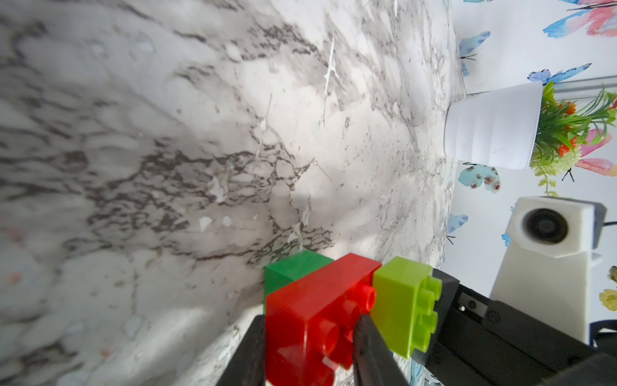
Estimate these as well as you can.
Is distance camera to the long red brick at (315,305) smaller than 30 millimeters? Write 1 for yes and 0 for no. 0
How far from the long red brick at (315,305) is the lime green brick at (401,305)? Approximately 38 millimeters
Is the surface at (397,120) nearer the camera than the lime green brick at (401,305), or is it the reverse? The lime green brick at (401,305)
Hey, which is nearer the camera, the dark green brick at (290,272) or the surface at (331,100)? The dark green brick at (290,272)
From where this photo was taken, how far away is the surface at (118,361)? Approximately 68 millimeters
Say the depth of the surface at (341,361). Approximately 79 millimeters
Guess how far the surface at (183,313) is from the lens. Approximately 82 millimeters
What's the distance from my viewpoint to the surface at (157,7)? Approximately 67 millimeters
